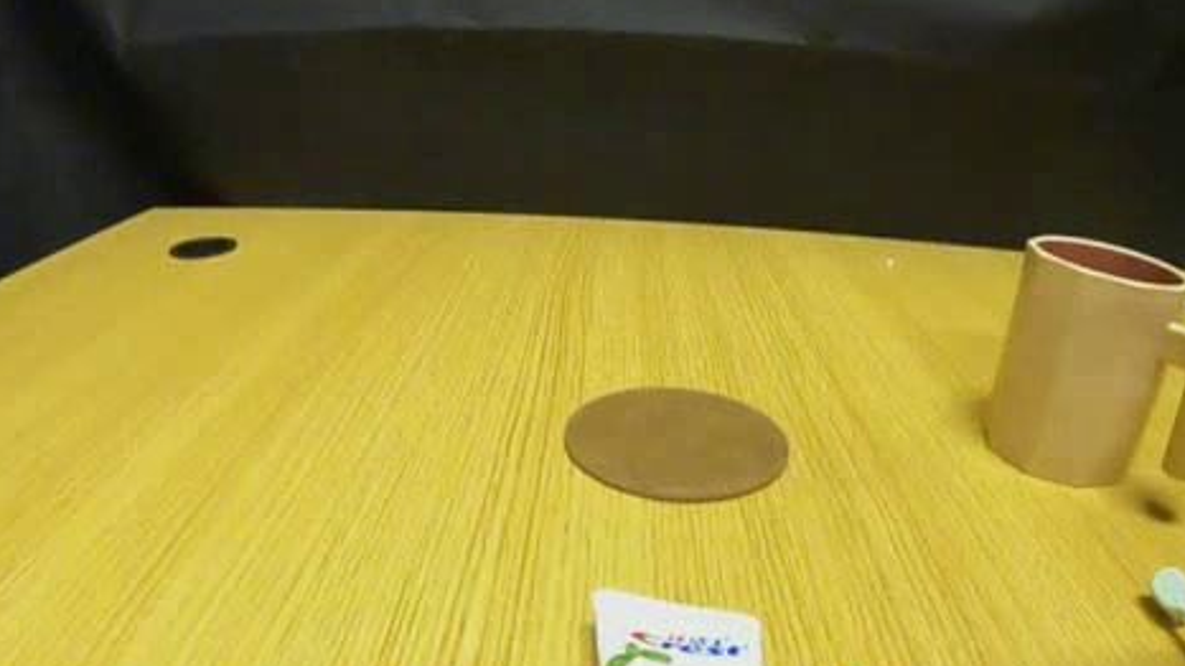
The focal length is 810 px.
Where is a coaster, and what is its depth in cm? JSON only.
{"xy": [687, 448], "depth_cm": 32.9}
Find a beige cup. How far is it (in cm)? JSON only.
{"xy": [1117, 321], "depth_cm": 27.3}
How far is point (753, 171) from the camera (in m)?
0.636
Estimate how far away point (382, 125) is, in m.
0.618
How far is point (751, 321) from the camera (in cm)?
47.0
